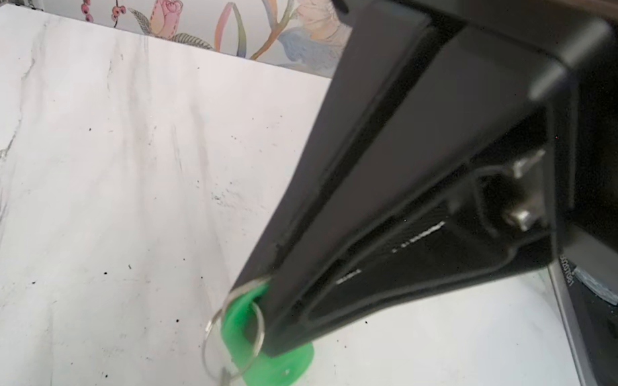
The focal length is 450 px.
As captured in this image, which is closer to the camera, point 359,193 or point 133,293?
point 359,193

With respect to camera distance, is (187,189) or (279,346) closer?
(279,346)

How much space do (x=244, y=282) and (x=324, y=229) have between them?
26 millimetres

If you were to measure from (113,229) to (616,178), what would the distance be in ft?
1.064

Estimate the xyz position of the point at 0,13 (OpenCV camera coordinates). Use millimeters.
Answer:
(-440, -241, 570)

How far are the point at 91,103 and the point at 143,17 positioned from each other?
26.9 cm

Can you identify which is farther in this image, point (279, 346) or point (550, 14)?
point (279, 346)

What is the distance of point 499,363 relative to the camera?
34.3 cm

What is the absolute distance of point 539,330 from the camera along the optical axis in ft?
1.225

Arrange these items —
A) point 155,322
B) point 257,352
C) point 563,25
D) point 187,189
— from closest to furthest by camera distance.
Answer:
point 563,25
point 257,352
point 155,322
point 187,189

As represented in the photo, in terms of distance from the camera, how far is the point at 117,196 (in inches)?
14.63

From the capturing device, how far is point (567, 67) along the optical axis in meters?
0.085

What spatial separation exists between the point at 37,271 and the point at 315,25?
1.603ft

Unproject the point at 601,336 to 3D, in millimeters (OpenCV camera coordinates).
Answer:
(198, 95, 370)

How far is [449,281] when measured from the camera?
4.94 inches

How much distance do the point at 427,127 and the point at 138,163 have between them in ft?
1.196

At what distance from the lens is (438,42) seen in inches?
4.08

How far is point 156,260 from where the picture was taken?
13.12 inches

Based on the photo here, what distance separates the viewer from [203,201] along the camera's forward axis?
0.392m

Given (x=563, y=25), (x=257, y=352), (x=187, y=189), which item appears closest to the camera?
(x=563, y=25)

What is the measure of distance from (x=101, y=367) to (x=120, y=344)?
0.019m

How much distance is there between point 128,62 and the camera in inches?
21.23

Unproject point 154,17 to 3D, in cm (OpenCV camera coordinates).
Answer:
(-24.2, -25.6, 66.9)
